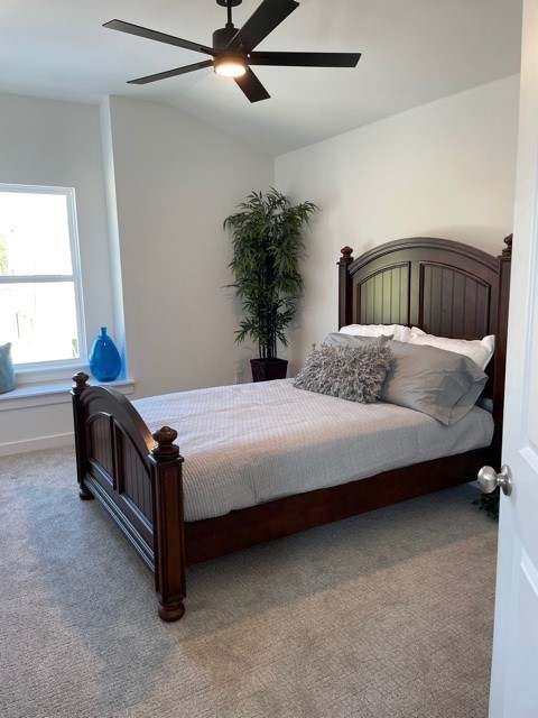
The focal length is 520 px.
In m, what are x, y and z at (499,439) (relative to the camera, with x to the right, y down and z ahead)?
(1.37, 0.48, 3.11)

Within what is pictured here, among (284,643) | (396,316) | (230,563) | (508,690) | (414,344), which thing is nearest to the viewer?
(508,690)

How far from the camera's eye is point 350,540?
2.80 m

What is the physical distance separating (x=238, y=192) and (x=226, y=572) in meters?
3.61

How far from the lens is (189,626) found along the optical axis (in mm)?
2133

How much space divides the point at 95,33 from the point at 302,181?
2.17m

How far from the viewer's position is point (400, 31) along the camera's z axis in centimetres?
290

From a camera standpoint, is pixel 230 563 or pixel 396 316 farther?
pixel 396 316

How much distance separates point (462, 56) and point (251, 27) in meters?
1.48

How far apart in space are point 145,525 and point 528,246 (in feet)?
6.28

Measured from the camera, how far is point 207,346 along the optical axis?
5.02m

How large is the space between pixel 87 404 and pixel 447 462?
6.97 feet

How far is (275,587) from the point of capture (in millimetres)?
2389

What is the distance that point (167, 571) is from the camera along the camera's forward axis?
212 centimetres

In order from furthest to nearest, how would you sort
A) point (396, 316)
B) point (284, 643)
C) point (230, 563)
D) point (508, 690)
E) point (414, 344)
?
point (396, 316) > point (414, 344) > point (230, 563) > point (284, 643) > point (508, 690)

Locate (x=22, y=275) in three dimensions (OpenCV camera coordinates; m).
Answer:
(-2.10, -0.71, 4.48)

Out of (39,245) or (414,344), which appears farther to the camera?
(39,245)

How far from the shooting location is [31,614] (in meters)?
2.22

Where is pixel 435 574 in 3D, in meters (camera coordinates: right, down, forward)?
(0.78, 1.01, 2.46)

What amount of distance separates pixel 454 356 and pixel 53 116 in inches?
147

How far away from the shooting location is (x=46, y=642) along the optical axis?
2047 mm

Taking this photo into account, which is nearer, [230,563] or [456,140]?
[230,563]

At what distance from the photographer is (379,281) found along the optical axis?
3955 millimetres
